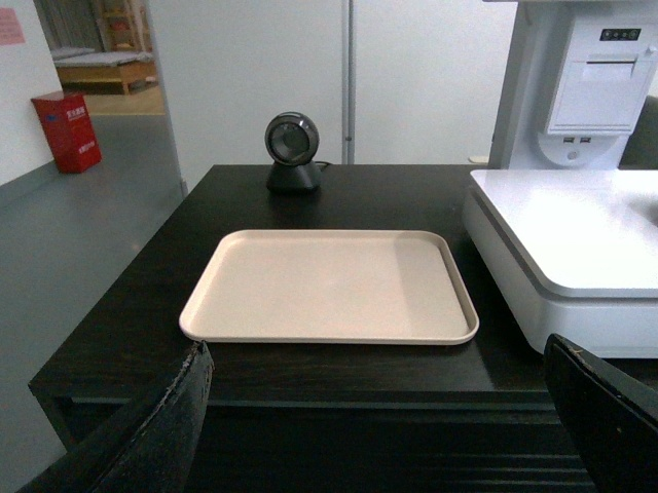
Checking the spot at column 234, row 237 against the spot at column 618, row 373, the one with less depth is the spot at column 618, row 373.
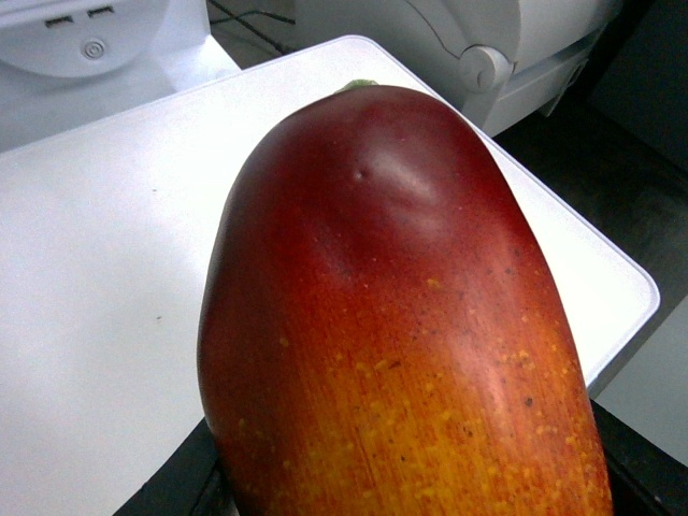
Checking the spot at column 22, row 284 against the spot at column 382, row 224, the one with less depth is the spot at column 382, row 224.
